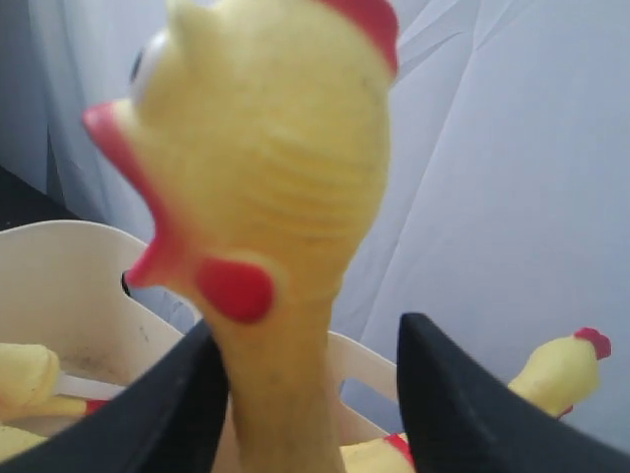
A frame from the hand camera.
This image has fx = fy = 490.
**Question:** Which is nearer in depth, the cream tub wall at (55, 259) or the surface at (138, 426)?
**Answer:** surface at (138, 426)

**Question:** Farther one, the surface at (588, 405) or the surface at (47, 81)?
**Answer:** surface at (47, 81)

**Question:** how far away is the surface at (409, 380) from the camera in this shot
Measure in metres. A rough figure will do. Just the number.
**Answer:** 0.11

